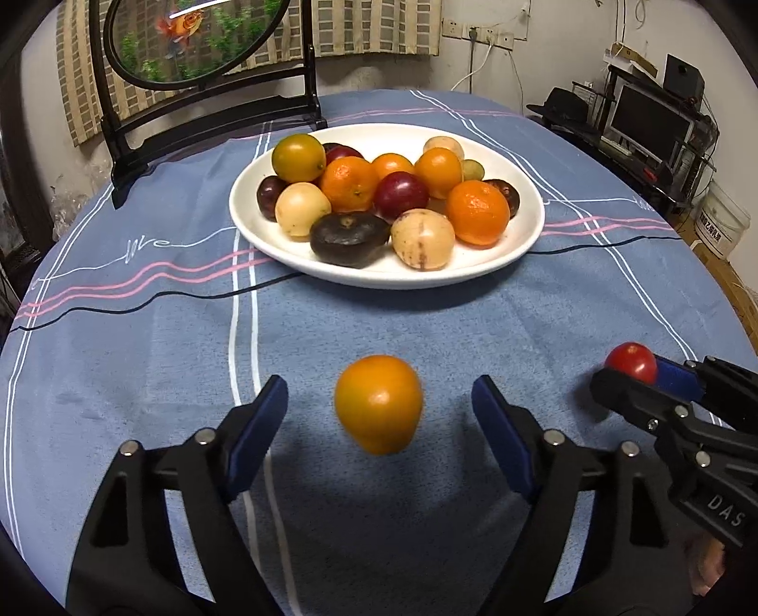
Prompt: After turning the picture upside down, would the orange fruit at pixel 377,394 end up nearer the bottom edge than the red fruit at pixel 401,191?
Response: no

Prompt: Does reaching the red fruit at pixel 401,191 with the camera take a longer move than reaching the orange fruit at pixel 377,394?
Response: yes

